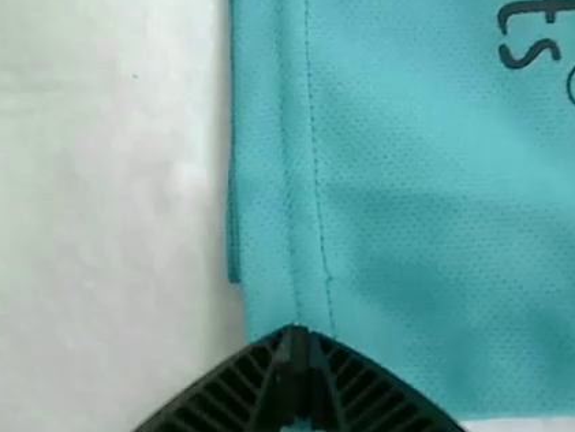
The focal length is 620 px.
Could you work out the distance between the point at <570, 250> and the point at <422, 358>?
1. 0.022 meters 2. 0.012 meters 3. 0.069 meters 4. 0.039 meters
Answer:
4
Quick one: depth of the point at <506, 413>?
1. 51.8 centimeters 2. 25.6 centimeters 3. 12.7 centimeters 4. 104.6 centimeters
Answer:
3
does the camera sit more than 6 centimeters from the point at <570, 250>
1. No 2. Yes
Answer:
2
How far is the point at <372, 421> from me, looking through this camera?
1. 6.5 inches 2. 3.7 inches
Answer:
2
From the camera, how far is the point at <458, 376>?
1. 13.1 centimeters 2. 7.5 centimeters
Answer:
1
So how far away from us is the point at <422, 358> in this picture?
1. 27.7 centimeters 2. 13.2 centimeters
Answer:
2
